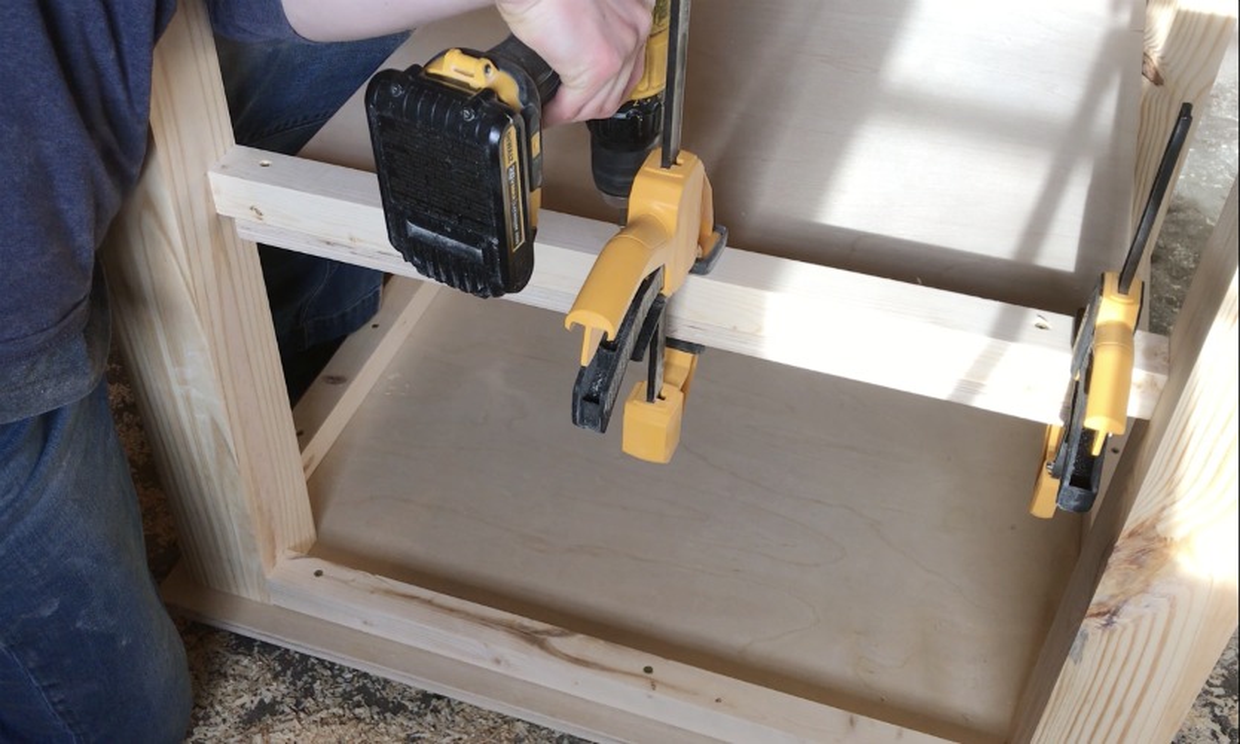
distance from the yellow clamp handle at (1112, 359) to the drill battery at (464, 162) is roughly 34.5 centimetres
From where the picture was taken, the yellow clamp handle at (1112, 359) is about 88.7 centimetres away.
The clamp bar at (1155, 197) appears at a camera distance of 90.5 centimetres.
The z-distance from the camera to point (1115, 219) is 112.0 centimetres.
The drill battery lies at roughly 90.6 centimetres from the camera.
